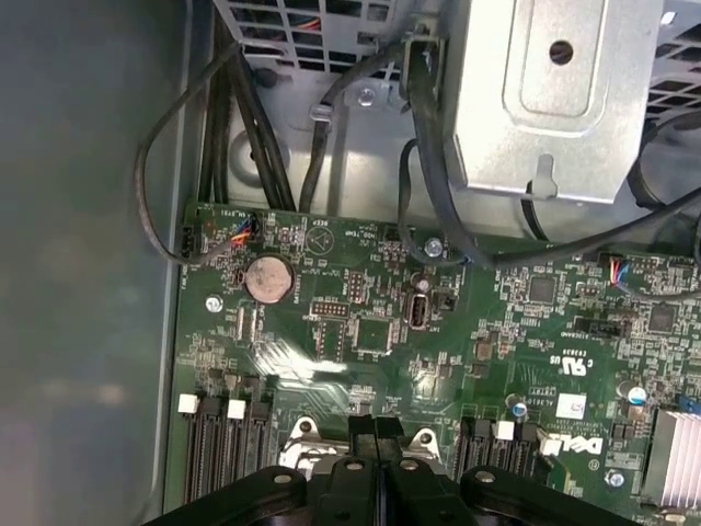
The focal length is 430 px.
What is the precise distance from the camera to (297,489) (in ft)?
0.340

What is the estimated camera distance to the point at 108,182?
134 mm

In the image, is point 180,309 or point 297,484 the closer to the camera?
point 297,484

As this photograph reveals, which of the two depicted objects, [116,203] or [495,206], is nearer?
[116,203]

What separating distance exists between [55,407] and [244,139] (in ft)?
0.441

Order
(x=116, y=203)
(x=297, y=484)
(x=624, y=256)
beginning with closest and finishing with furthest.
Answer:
(x=297, y=484), (x=116, y=203), (x=624, y=256)

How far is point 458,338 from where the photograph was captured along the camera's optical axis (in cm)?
20.0

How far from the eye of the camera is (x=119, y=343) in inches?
6.00

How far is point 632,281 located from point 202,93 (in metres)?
0.217

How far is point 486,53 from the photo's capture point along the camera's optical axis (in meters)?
0.108

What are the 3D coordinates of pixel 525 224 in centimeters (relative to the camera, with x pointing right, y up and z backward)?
(8.4, 2.1, -20.7)

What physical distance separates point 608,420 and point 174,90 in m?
0.244

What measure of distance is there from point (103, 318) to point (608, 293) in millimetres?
209

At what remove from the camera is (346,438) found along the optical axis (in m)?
0.200

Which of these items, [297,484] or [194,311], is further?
[194,311]

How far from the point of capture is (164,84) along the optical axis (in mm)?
164

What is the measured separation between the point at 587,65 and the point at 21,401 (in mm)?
164

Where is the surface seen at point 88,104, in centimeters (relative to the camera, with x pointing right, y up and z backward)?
(-7.3, 4.6, -12.0)

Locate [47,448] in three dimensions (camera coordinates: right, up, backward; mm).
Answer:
(-83, -49, -117)

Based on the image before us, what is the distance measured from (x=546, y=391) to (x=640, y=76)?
144 millimetres

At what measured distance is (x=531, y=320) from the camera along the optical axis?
20.0cm

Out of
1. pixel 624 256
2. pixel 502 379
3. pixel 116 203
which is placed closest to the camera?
pixel 116 203

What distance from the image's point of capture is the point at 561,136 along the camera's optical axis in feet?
0.362
